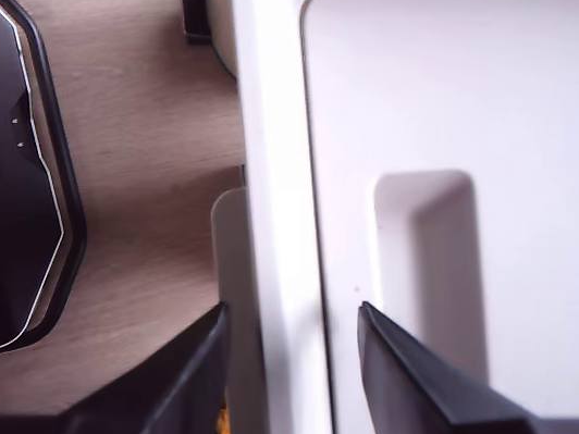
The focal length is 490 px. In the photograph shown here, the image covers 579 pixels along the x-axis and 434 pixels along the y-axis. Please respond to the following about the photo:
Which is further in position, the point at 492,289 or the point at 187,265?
the point at 187,265

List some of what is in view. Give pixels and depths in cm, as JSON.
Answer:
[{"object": "lid", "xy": [496, 82], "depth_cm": 15.1}]

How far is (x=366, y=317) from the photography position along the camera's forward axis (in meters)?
0.12

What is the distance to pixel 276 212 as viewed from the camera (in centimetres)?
12.4

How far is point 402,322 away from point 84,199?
70.8cm

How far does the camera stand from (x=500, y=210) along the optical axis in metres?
0.15

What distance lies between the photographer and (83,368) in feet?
2.59

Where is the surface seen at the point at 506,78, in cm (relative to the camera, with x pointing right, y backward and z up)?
(6.6, -15.1, 4.2)

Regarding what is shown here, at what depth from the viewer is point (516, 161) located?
6.01 inches

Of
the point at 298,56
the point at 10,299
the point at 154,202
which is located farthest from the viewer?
the point at 154,202

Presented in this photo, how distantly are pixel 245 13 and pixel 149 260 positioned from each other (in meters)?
0.71

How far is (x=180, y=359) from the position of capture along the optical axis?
97 mm

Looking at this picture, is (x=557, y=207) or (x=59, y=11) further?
(x=59, y=11)

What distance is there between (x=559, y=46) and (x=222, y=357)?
0.448ft

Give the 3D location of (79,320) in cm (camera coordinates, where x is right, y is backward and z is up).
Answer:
(-32.9, -78.1, -16.3)

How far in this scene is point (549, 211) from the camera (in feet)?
0.51

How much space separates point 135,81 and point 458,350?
2.375 feet

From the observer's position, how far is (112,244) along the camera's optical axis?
2.558 feet
